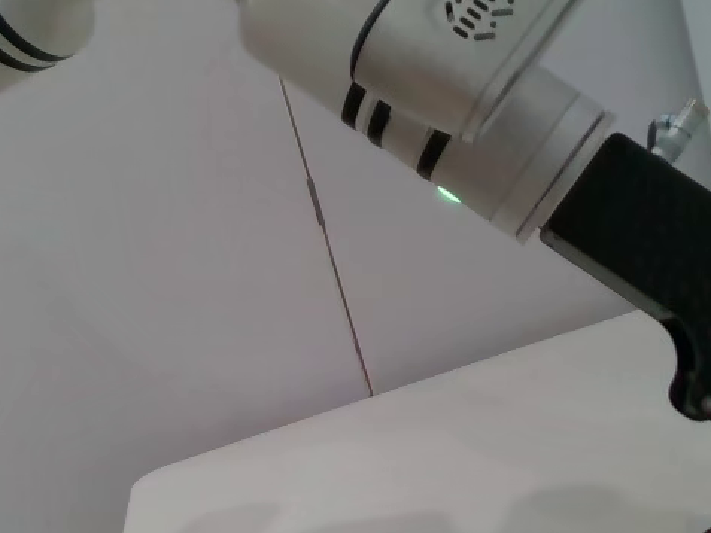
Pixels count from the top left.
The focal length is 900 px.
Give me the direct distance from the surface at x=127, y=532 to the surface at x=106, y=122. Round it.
Straight line: 13 inches.
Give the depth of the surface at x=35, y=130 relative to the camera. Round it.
29 inches or so.
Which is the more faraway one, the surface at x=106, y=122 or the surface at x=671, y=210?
It would be the surface at x=106, y=122.
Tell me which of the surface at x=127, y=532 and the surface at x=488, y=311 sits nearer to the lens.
The surface at x=127, y=532.
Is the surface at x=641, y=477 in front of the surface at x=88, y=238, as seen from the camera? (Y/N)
Y
